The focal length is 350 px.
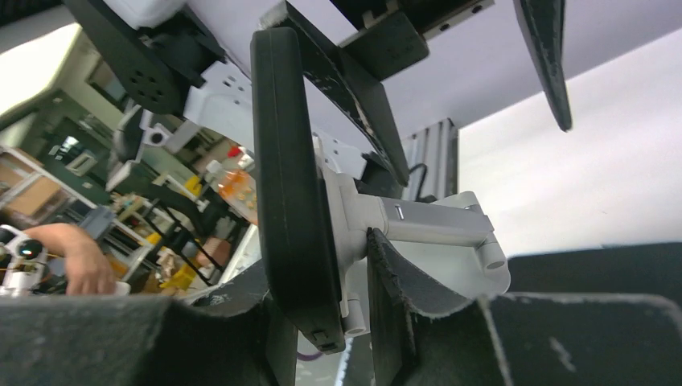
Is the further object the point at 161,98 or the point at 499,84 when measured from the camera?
the point at 499,84

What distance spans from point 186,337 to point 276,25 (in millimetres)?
165

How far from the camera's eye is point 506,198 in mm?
435

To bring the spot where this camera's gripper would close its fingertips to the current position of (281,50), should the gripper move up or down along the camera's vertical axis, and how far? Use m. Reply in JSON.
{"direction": "up", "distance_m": 0.056}

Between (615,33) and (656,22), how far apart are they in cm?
4.5

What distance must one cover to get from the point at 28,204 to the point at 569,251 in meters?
3.52

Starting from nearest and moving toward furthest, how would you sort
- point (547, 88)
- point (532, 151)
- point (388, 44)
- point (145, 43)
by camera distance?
point (547, 88) < point (388, 44) < point (145, 43) < point (532, 151)

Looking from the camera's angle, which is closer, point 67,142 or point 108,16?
point 108,16

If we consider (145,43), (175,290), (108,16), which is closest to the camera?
(108,16)

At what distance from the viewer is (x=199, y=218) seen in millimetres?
2859

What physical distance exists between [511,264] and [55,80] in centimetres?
618.4

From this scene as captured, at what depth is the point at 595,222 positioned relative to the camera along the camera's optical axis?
13.34 inches

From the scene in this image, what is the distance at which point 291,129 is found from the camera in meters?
0.08

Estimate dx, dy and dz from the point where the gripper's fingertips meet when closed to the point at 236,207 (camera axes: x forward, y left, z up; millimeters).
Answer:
(673, 241, -14)

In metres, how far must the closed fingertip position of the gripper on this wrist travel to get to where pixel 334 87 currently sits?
0.09

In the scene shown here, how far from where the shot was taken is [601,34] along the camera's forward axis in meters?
0.51

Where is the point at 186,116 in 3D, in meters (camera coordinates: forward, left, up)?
(0.370, 0.164, 0.083)

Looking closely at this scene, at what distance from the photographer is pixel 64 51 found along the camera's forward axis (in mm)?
4247

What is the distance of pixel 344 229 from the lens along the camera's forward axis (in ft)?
0.41

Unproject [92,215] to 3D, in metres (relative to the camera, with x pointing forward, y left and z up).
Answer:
(2.986, 2.134, -0.188)

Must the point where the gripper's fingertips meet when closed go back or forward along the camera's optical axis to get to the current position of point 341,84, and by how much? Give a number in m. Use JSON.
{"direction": "forward", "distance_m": 0.042}

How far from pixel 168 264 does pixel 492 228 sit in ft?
10.68

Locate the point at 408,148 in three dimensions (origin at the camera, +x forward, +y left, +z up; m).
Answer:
(0.687, -0.138, 0.091)

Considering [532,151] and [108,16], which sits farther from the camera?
[532,151]

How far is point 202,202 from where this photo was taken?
315.1 cm

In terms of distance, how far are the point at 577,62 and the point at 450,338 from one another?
65.0 centimetres

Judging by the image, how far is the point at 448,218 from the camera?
17.3 centimetres
